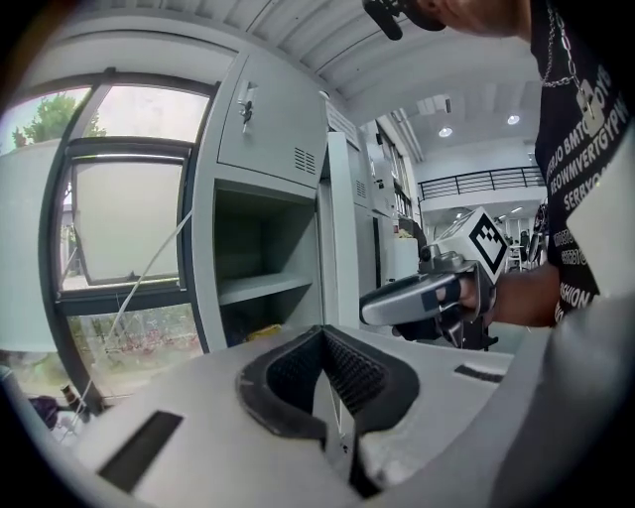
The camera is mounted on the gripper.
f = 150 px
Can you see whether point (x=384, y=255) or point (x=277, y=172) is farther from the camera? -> point (x=384, y=255)
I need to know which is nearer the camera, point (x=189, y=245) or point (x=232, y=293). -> point (x=232, y=293)
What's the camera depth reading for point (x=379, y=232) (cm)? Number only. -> 62.3
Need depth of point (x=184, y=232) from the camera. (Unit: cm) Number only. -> 65.2
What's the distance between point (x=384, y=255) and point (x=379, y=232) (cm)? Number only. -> 10.7
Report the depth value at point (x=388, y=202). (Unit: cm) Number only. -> 81.6
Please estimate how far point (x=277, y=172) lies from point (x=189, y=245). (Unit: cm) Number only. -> 72.0
